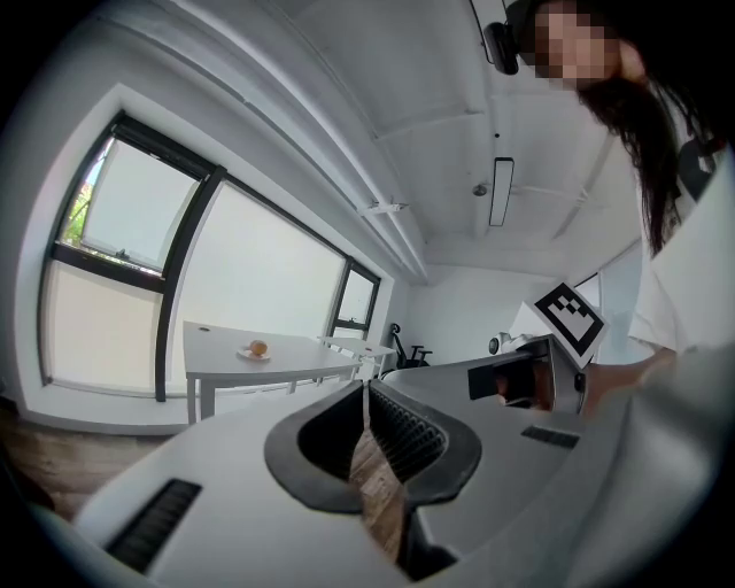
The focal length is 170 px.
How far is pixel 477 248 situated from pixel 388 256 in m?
1.926

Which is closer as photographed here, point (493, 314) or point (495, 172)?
point (495, 172)

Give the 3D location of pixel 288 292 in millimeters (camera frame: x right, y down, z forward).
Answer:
(-742, -18, 1565)

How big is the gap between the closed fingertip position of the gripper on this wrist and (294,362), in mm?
730

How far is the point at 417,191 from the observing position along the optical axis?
8.004 feet

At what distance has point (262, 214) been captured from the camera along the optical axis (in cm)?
122.0

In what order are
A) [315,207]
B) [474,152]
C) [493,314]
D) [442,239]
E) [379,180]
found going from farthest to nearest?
[442,239]
[493,314]
[474,152]
[315,207]
[379,180]

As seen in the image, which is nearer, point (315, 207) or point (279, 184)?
point (279, 184)

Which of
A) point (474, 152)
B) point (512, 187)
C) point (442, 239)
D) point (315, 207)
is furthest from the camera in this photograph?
point (442, 239)

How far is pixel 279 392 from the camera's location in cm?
148.0

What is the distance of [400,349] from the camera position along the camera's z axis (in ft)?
9.076

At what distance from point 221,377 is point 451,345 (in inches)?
126.31

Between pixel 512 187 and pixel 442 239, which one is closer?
pixel 512 187

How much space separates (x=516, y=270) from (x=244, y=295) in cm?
396.1

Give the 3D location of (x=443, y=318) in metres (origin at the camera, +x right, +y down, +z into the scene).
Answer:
(1.413, 0.452, 3.020)

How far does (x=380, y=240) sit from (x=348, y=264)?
0.489 m

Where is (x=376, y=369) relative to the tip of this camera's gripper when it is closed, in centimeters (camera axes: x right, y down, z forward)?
(13.9, 115.9, 255.2)

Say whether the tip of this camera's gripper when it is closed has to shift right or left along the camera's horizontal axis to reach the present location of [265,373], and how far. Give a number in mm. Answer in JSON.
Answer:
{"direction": "left", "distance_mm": 358}

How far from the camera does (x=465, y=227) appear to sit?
2962 mm

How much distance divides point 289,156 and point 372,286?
2.059 m

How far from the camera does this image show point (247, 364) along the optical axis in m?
0.522

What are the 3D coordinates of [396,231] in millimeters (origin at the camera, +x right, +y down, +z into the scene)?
(331, -700, 1852)

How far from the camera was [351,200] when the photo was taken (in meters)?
1.331

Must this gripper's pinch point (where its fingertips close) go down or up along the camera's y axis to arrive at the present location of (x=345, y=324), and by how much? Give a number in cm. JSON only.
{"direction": "down", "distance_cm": 35.3}

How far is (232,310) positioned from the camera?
114.6cm

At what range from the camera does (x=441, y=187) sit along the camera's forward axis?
2.229m

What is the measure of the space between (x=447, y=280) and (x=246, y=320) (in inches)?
125.37
